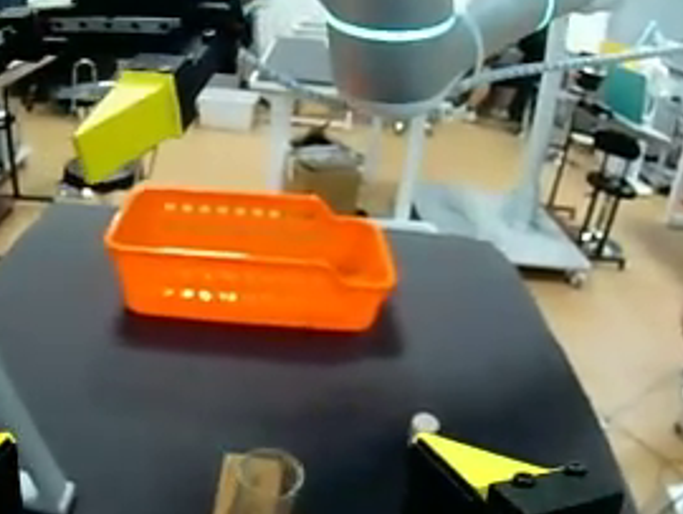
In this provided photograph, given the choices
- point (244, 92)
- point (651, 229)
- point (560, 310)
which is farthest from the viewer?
point (244, 92)

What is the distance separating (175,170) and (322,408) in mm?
2640

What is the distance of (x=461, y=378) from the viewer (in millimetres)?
532

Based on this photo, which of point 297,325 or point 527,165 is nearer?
point 297,325

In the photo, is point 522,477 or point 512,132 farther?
point 512,132

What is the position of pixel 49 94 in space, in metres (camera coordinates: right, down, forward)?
(-2.299, -1.330, 3.720)

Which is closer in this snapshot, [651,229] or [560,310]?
[560,310]

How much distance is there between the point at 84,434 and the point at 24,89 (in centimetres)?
433.7

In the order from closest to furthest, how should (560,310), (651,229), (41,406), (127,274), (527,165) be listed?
(41,406), (127,274), (560,310), (527,165), (651,229)

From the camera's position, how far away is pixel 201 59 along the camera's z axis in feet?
0.610

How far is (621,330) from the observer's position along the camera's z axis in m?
2.115

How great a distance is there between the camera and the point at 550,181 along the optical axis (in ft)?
11.989

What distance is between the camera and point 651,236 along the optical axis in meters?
3.127

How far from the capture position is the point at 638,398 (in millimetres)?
1737

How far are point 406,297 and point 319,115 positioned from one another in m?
3.548

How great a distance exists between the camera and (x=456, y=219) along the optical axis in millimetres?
2536

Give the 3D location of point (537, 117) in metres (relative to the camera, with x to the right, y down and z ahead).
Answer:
(0.959, -0.637, 2.389)

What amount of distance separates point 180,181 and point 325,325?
2.416m

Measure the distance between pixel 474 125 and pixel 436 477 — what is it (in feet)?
16.255

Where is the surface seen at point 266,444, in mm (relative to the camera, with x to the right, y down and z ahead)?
(-56, 154, 420)

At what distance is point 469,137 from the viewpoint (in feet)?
14.092

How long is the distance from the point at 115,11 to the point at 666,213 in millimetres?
3977

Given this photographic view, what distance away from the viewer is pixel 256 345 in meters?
0.527
